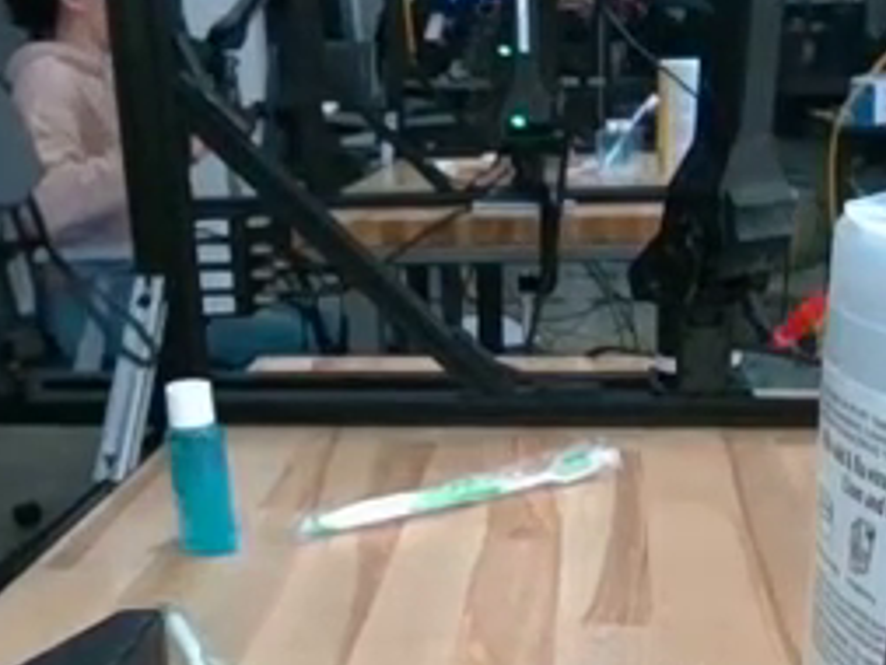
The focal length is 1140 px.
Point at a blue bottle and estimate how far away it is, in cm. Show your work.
Location: (190, 414)
Endpoints: (184, 379), (214, 555)
Span in pixels = √((214 - 184)² + (555 - 379)²) = 179 px
True span ≈ 9.5 cm
Depth = focal length · true span / span in pixels = 1140 · 9.5 / 179 = 60.5 cm
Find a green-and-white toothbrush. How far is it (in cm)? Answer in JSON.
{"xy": [586, 460], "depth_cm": 70.9}
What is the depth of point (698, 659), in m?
0.480
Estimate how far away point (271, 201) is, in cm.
76.6
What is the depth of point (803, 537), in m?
0.596
